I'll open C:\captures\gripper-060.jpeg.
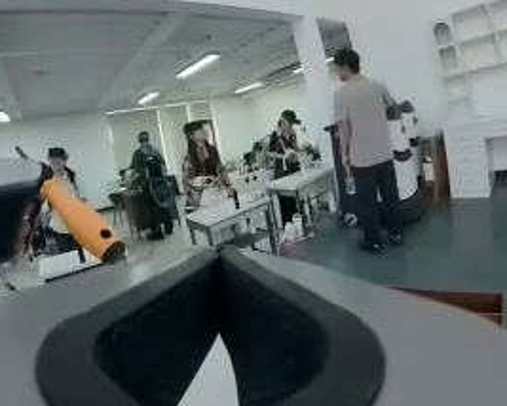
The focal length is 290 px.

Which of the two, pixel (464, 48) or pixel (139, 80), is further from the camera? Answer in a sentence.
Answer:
That would be pixel (139, 80).
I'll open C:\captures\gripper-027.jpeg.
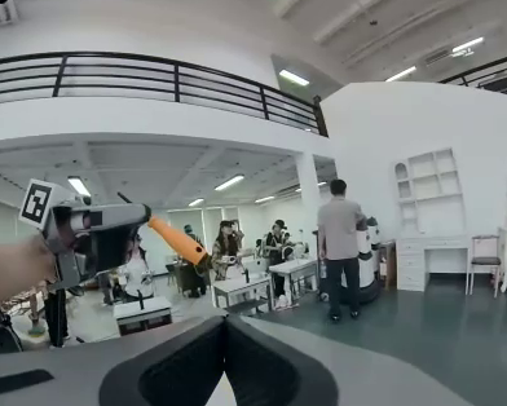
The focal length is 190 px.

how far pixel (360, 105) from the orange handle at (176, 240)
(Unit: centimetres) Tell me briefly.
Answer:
Close to 411 cm.
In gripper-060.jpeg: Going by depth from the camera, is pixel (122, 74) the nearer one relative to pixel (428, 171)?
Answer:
no
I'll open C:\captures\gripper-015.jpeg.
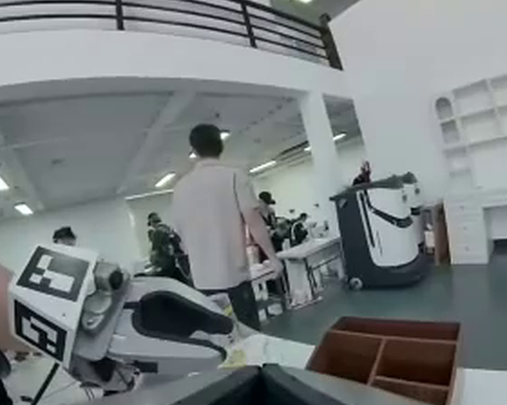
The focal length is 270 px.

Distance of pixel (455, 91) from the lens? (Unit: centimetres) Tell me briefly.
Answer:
About 254 cm.
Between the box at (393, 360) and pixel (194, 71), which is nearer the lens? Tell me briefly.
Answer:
The box at (393, 360), I think.
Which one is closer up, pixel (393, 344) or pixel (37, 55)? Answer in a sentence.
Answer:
I'd say pixel (393, 344).
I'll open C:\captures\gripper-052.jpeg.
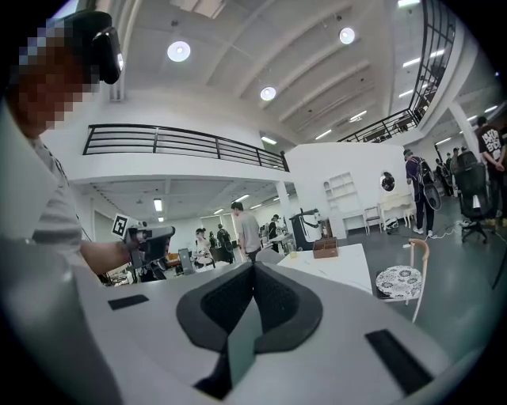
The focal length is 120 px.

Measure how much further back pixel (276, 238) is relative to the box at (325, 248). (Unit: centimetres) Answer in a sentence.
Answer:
Pixel (276, 238) is farther by 275 cm.
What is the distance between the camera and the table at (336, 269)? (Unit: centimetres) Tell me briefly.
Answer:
Approximately 60 cm.
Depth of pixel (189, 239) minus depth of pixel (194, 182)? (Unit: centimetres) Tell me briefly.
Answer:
Roughly 277 cm.
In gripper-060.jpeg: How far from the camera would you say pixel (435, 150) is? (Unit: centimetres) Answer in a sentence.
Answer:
It's 273 cm away.
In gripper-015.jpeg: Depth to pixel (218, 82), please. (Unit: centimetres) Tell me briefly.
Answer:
257 cm from the camera.
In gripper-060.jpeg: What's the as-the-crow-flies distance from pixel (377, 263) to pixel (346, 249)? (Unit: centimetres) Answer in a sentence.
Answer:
It comes to 34 cm.
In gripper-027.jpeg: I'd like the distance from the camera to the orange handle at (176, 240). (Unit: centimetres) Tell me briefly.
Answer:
24 cm, roughly.
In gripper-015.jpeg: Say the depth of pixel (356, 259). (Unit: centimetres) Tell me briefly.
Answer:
Roughly 259 cm.
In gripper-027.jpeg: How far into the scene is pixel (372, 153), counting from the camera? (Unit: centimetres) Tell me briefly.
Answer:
Looks like 317 cm.
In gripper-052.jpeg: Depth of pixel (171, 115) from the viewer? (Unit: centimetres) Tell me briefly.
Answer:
230 cm or so.
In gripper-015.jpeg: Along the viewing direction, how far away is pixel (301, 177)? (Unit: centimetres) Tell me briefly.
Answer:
Estimated at 664 cm.
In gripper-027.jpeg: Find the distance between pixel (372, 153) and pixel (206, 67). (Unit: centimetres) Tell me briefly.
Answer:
Estimated: 303 cm.
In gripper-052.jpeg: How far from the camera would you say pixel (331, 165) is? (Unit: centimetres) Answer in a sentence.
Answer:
It's 345 cm away.
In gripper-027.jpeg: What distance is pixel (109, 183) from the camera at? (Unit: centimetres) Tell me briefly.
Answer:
Depth: 362 cm.
